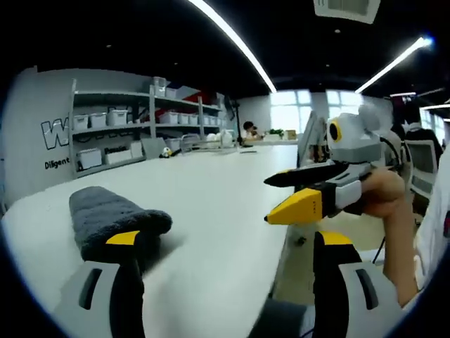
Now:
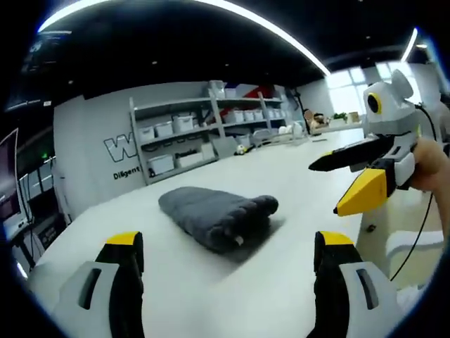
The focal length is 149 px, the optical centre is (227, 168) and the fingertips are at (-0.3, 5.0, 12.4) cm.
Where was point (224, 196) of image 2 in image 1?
[119, 204]
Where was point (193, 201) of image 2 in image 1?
[88, 206]
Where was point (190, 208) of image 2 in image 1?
[80, 214]
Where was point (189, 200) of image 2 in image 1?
[84, 204]
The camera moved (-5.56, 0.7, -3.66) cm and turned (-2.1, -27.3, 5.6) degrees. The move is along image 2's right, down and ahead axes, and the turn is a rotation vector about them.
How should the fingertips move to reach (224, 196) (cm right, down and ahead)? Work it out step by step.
Same point in image 1: (119, 204)
Lens distortion: too large to triangulate
Estimated depth ~ 28.2 cm
Right of the camera = (x - centre x) * depth / focal length = (224 - 227) * 28.2 / 149 = -0.6 cm
Down from the camera = (y - centre y) * depth / focal length = (196 - 168) * 28.2 / 149 = 5.3 cm
From the fingertips = (right, down, depth) - fingertips = (-0.6, 5.3, 28.2) - (-0.3, 5.0, 12.4) = (-0.3, 0.3, 15.8) cm
Would the fingertips close on that exact spot? no
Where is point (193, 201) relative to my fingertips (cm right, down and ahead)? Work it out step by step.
Same point in image 1: (88, 206)
Lens distortion: too large to triangulate
Estimated depth ~ 28.1 cm
Right of the camera ~ -6.7 cm
Down from the camera ~ 6.5 cm
From the fingertips = (right, down, depth) - fingertips = (-6.7, 6.5, 28.1) - (-0.3, 5.0, 12.4) = (-6.4, 1.5, 15.7) cm
Would the fingertips close on that exact spot? no
